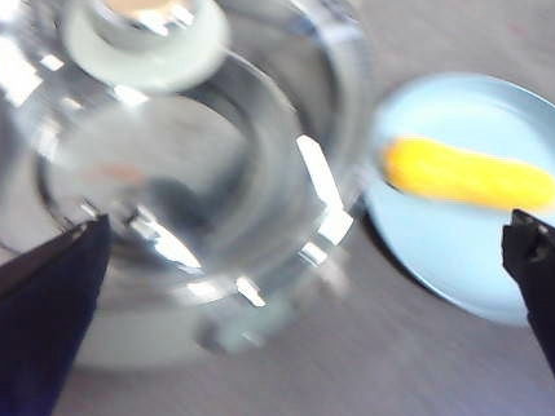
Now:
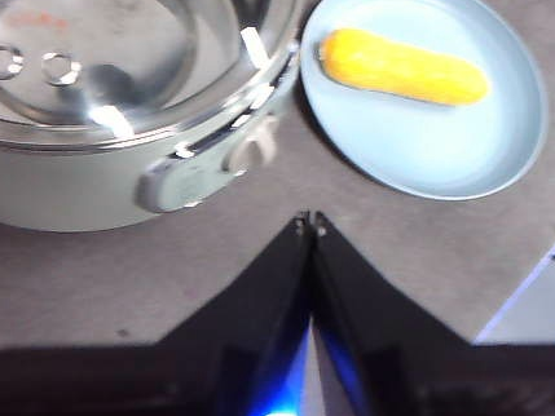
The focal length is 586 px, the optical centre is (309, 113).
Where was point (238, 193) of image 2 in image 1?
[302, 319]
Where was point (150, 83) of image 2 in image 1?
[211, 201]
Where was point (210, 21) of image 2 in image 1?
[273, 137]
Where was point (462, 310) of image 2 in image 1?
out of view
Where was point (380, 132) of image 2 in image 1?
[449, 245]
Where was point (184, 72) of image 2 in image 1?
[244, 187]
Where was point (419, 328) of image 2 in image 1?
on the gripper
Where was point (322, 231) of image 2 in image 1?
on the gripper
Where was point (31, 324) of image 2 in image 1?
out of view
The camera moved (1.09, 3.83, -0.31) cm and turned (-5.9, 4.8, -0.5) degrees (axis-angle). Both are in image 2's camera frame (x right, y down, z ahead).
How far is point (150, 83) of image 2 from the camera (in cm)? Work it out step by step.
Match in image 1: (211, 201)
Lens distortion: small
Without the rotation = (211, 201) rotated by (5.9, -4.8, 0.5) degrees = (160, 140)
Disparity in y = 140 - 83 = 57 px
Pixels from centre = 140 - 113 = 27 px
Depth = (focal length * move down - pixels from centre * move ahead) / disparity = (586 * 3.83 - 27 * (-0.31)) / 57 = (2244.38 - (-8.37)) / 57 = 2252.75 / 57 = 39.5 cm
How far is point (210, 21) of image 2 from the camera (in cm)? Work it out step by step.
Match in image 1: (273, 137)
Lens distortion: small
Without the rotation = (273, 137) rotated by (5.9, -4.8, 0.5) degrees = (223, 76)
Disparity in y = 76 - 21 = 55 px
Pixels from centre = 76 - 113 = -37 px
Depth = (focal length * move down - pixels from centre * move ahead) / disparity = (586 * 3.83 - (-37) * (-0.31)) / 55 = (2244.38 - 11.47) / 55 = 2232.91 / 55 = 40.6 cm
